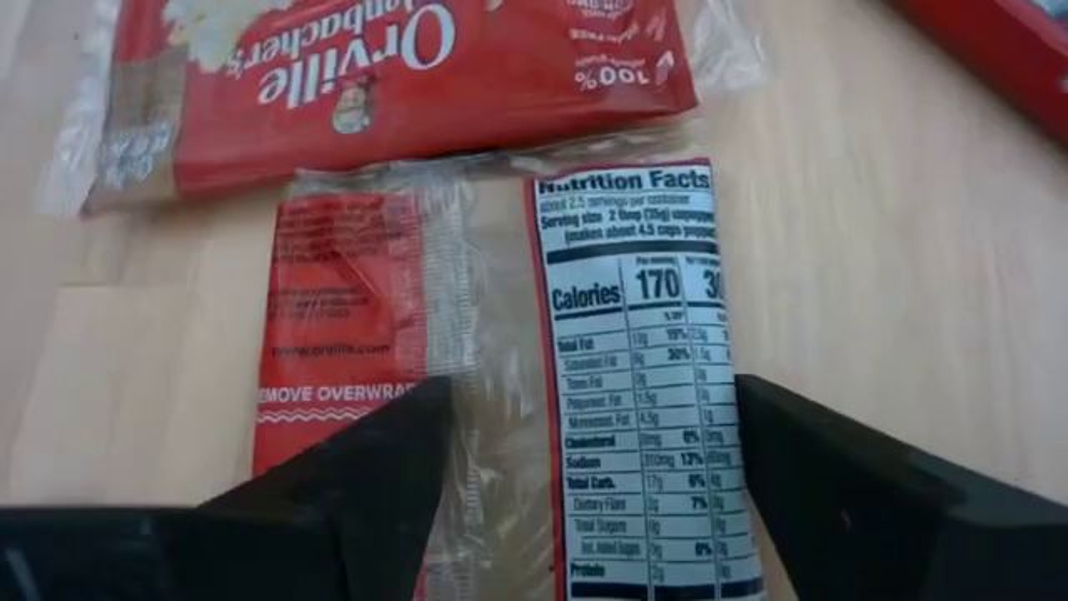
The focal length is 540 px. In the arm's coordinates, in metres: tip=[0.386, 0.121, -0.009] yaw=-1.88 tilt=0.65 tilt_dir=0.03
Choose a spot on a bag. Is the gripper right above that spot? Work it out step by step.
Bag: pixel (499, 334)
Spot straight below the gripper: (589, 396)
Gap right in the image ≈ -0.016 m
Gap up in the image ≈ 0.012 m
Image right, in the arm's axes = (cos(yaw), sin(yaw)) = (cos(-1.88), sin(-1.88)) = (-0.304, -0.953)
Image up, in the arm's axes = (-sin(yaw), cos(yaw)) = (0.953, -0.304)
Move = gap right · image right + gap up · image up = -0.016 · (-0.304, -0.953) + 0.012 · (0.953, -0.304) = (0.016, 0.012) m
New position = tip + move = (0.386, 0.121) + (0.016, 0.012) = (0.402, 0.133) m
Length of the move = √(0.016² + 0.012²) = 0.02000 m
Lined up (within 0.02 m)? 0.02000 ≥ 0.02, so no
